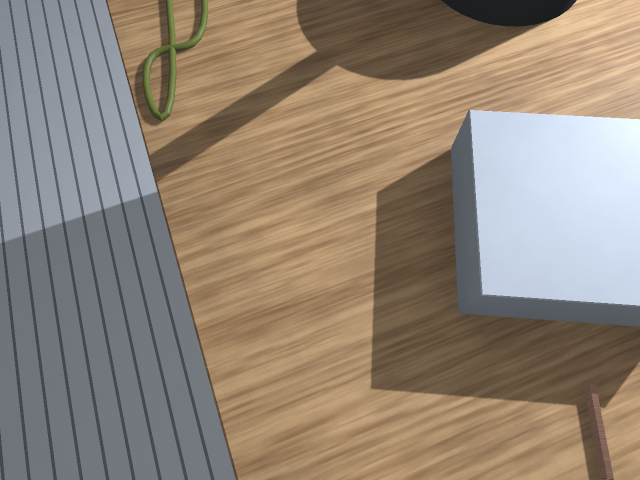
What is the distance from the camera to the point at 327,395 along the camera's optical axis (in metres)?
0.29

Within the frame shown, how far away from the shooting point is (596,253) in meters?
0.28

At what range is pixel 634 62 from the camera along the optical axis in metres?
0.40

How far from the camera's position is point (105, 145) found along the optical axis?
1319mm

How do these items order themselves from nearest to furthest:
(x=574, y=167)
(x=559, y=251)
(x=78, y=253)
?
1. (x=559, y=251)
2. (x=574, y=167)
3. (x=78, y=253)

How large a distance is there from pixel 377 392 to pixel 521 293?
11.5 centimetres

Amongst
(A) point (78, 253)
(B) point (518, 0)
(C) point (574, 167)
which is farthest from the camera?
(A) point (78, 253)

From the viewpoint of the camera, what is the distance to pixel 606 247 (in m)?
0.28

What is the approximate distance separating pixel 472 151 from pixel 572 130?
0.08 metres

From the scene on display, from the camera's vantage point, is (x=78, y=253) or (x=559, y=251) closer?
(x=559, y=251)

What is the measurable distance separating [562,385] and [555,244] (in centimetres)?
9.9

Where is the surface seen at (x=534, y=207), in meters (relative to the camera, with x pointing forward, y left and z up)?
(0.290, -0.145, 0.022)

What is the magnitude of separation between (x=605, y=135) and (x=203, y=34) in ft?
1.19

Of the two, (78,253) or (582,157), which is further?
(78,253)

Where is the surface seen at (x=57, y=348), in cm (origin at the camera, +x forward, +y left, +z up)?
(108.7, 66.4, -27.4)

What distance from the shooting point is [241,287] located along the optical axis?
32.5cm

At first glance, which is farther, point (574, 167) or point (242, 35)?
point (242, 35)

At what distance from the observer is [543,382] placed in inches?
11.67

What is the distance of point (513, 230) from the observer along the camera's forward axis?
284 mm

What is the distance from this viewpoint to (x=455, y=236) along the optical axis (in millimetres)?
336

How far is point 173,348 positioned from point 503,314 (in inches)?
37.40

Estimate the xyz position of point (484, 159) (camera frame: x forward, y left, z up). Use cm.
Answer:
(30.5, -11.7, 5.7)

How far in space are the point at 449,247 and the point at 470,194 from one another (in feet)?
0.16
